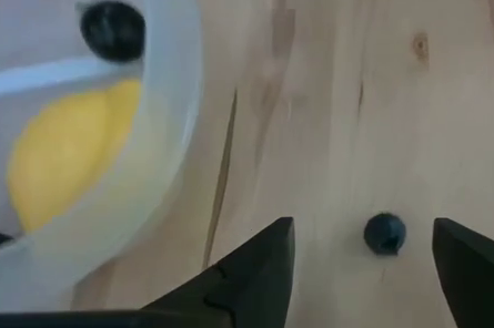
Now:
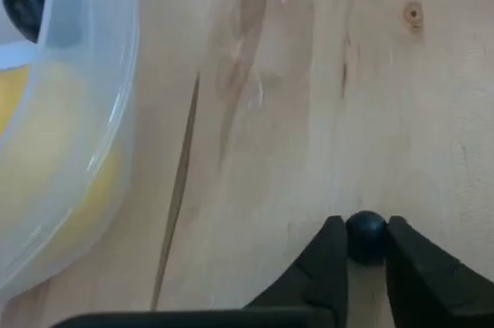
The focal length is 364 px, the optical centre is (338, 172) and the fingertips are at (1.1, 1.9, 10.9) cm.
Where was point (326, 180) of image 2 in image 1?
[344, 183]
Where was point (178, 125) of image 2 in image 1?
[219, 134]
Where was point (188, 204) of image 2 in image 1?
[229, 202]
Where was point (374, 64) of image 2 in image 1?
[386, 87]
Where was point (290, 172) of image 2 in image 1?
[314, 176]
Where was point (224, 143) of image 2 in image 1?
[259, 151]
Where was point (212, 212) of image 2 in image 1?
[249, 208]
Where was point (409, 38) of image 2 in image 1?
[416, 65]
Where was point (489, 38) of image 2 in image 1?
[484, 68]
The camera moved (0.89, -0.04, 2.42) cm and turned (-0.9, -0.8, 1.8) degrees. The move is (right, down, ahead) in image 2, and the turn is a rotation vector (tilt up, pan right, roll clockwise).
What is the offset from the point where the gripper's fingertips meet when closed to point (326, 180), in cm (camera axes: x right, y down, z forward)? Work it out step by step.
Match in image 1: (344, 183)
Lens distortion: small
Corrected for the turn = (344, 183) rotated by (0.9, 0.8, -1.8) degrees = (349, 177)
Shift in x = 349 - 326 = 23 px
Pixels from centre = 349 - 338 = 11 px
Depth = (focal length * move right - pixels from centre * move ahead) / shift = (364 * 0.89 - 11 * 2.42) / 23 = (323.96 - 26.62) / 23 = 297.34 / 23 = 12.9 cm
Right of the camera = (x - centre x) * depth / focal length = (326 - 338) * 12.9 / 364 = -0.4 cm
Down from the camera = (y - centre y) * depth / focal length = (180 - 172) * 12.9 / 364 = 0.3 cm
From the fingertips = (right, down, depth) - fingertips = (-0.4, 0.3, 12.9) - (1.1, 1.9, 10.9) = (-1.5, -1.6, 2.0) cm
If I closed now, would that point be between the fingertips? no
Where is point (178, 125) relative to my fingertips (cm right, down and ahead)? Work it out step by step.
Match in image 1: (219, 134)
Lens distortion: small
Corrected for the turn = (219, 134) rotated by (0.9, 0.8, -1.8) degrees = (223, 132)
Shift in x = 223 - 178 = 45 px
Pixels from centre = 223 - 338 = -115 px
Depth = (focal length * move right - pixels from centre * move ahead) / shift = (364 * 0.89 - (-115) * 2.42) / 45 = (323.96 - (-278.3)) / 45 = 602.26 / 45 = 13.4 cm
Right of the camera = (x - centre x) * depth / focal length = (178 - 338) * 13.4 / 364 = -5.9 cm
Down from the camera = (y - centre y) * depth / focal length = (125 - 172) * 13.4 / 364 = -1.7 cm
From the fingertips = (right, down, depth) - fingertips = (-5.9, -1.7, 13.4) - (1.1, 1.9, 10.9) = (-7.0, -3.6, 2.5) cm
If I closed now, would that point be between the fingertips? no
